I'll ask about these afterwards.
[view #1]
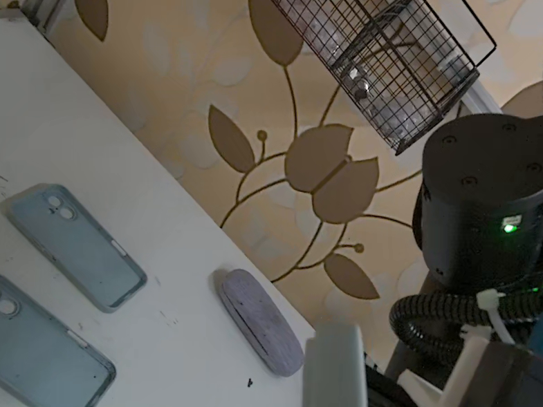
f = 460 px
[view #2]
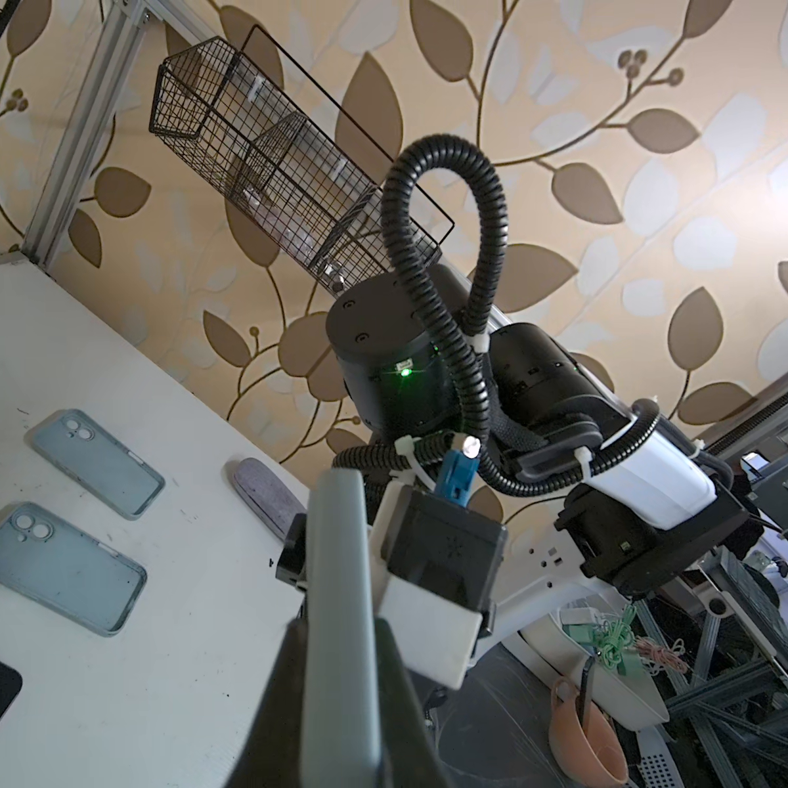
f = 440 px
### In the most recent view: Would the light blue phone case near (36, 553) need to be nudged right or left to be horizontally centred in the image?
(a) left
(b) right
b

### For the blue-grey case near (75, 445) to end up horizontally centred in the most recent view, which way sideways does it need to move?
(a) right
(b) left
a

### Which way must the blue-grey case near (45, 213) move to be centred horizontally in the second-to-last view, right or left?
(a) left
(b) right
b

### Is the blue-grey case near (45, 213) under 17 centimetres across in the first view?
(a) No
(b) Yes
b

